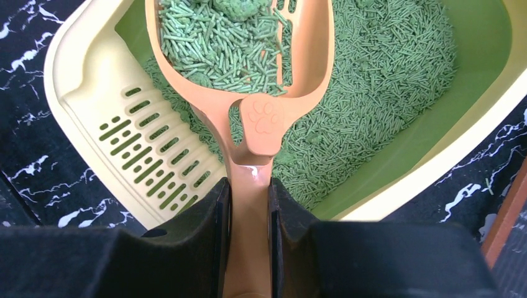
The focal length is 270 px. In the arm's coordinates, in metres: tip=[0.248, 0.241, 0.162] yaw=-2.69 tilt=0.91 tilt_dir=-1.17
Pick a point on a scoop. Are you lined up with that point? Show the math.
Scoop: pixel (270, 113)
Going straight down, the gripper lands at: (249, 183)
Error right in the image ≈ 0.007 m
Error up in the image ≈ 0.033 m
Image right, in the arm's axes = (cos(yaw), sin(yaw)) = (cos(-2.69), sin(-2.69)) = (-0.900, -0.436)
Image up, in the arm's axes = (-sin(yaw), cos(yaw)) = (0.436, -0.900)
Move = error right · image right + error up · image up = 0.007 · (-0.900, -0.436) + 0.033 · (0.436, -0.900) = (0.008, -0.033) m
Goal = tip + move = (0.248, 0.241) + (0.008, -0.033) = (0.256, 0.208) m
Length of the move = √(0.008² + (-0.033)²) = 0.034 m
Lined up (within 0.02 m)? 0.034 ≥ 0.02, so no
